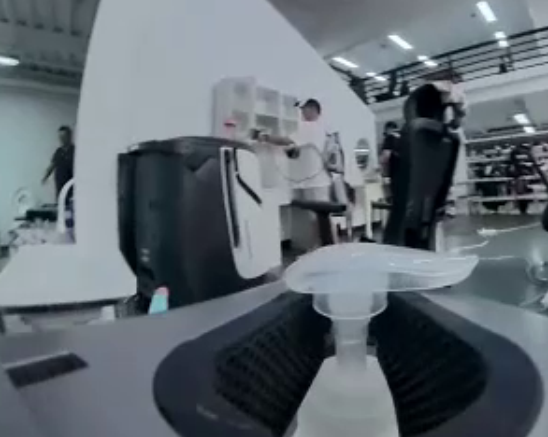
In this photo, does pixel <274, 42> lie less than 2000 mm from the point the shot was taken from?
No.
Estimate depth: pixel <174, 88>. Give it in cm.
257.3
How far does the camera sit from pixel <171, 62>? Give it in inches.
97.5
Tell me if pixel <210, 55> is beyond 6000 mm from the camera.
No.
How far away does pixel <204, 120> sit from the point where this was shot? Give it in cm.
288.4
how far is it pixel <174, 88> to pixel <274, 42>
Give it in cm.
156.4
